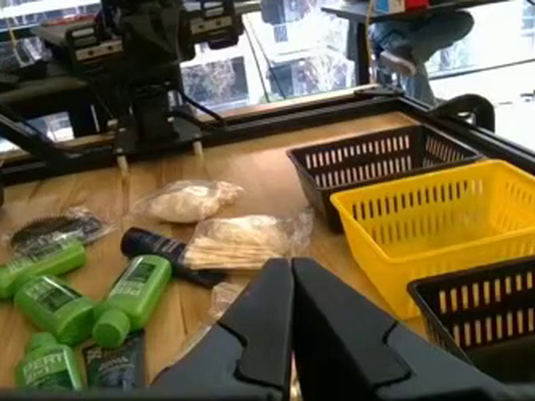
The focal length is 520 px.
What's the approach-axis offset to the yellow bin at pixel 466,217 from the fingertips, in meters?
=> 0.306 meters
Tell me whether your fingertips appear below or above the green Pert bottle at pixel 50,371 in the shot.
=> Above
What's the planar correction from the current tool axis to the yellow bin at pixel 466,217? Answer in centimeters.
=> Right by 17.5 centimeters and down by 12.3 centimeters
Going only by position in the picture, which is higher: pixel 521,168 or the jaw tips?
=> Pixel 521,168
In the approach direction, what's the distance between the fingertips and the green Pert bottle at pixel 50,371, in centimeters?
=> 15.6 centimeters
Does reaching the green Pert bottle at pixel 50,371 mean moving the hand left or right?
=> Left
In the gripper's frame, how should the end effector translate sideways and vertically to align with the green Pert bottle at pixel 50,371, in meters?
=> Left by 0.130 meters and down by 0.158 meters
